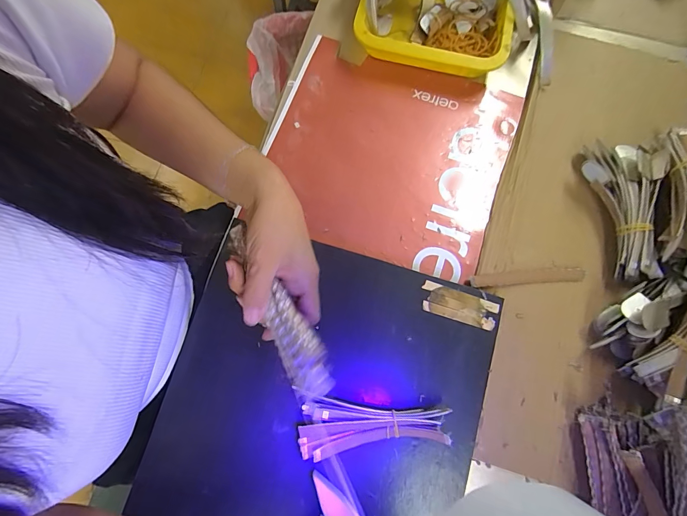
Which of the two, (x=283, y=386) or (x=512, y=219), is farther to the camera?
(x=512, y=219)

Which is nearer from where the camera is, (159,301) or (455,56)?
(159,301)

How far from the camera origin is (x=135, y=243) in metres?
0.24

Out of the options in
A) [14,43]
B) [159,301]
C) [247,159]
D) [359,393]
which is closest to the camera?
[14,43]

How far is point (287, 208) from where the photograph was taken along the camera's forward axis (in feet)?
0.98

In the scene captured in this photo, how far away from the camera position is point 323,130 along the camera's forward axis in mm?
460

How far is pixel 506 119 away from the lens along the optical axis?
1.520 feet

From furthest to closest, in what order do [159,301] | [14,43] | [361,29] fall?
[361,29]
[159,301]
[14,43]

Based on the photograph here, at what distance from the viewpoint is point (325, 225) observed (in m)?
0.42

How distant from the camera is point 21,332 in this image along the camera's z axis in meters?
0.18

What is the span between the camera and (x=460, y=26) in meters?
0.48

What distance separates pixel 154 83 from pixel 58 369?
0.27 m

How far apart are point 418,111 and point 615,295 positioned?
32.2cm

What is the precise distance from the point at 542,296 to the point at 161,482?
1.418 feet

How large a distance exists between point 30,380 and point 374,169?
0.37 meters

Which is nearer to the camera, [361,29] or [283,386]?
[283,386]

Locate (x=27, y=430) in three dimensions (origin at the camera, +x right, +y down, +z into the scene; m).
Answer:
(-0.160, 0.087, 0.181)

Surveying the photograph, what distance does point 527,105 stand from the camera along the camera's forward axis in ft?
1.51

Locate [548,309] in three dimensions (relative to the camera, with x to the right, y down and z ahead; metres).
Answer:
(0.230, 0.058, 0.401)

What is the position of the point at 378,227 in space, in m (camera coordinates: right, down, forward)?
(0.042, -0.036, 0.421)

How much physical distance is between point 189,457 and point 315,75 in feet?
1.53

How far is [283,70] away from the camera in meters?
1.05

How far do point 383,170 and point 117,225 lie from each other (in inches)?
11.97
